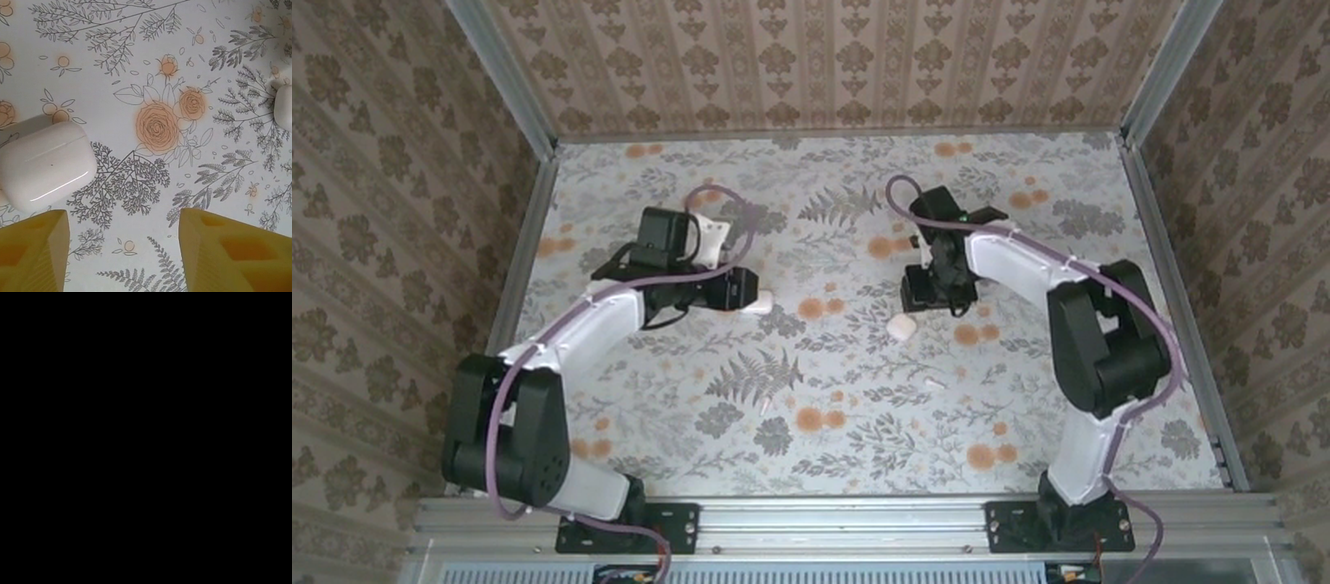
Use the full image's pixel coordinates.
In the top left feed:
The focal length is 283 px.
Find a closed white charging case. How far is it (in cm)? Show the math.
Position in the image: (46, 165)
Edges: (2, 187), (89, 144)
Size in the image = √((89 − 2)² + (187 − 144)²) = 97 px
Physical size ≈ 5.7 cm
Distance = focal length × physical size ÷ size in the image = 283 × 5.7 ÷ 97 = 16.6 cm
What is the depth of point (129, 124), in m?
0.22
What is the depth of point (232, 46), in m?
0.28
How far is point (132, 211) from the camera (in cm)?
20.6
